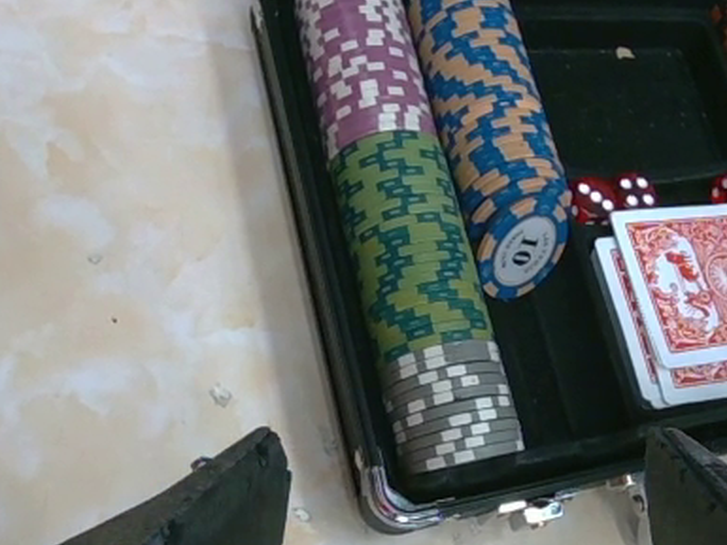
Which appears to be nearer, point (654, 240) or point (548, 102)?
point (654, 240)

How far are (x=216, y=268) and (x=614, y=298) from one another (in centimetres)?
14.0

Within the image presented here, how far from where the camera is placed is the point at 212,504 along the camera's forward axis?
0.353 ft

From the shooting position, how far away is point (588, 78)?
353mm

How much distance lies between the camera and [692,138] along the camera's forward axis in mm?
351

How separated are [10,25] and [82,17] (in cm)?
2.4

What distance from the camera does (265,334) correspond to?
28.4 cm

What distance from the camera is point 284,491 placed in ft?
0.480

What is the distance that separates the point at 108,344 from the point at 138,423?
0.092 feet

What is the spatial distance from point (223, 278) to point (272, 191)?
0.128 ft

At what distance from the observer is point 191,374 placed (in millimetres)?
274

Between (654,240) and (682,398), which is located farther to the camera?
(654,240)

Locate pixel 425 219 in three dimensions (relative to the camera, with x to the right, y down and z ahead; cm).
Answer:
(2.0, -1.6, 25.9)

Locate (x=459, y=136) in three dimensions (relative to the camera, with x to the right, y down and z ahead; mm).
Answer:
(34, -47, 288)

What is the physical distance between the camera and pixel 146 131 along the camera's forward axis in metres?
0.308

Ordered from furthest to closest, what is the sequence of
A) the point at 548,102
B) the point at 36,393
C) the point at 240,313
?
the point at 548,102, the point at 240,313, the point at 36,393

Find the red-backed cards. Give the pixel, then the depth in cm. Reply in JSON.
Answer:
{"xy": [726, 295], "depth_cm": 29.3}

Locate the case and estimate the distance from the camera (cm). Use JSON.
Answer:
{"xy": [312, 232], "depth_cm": 27.0}

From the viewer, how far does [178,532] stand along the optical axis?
96 millimetres
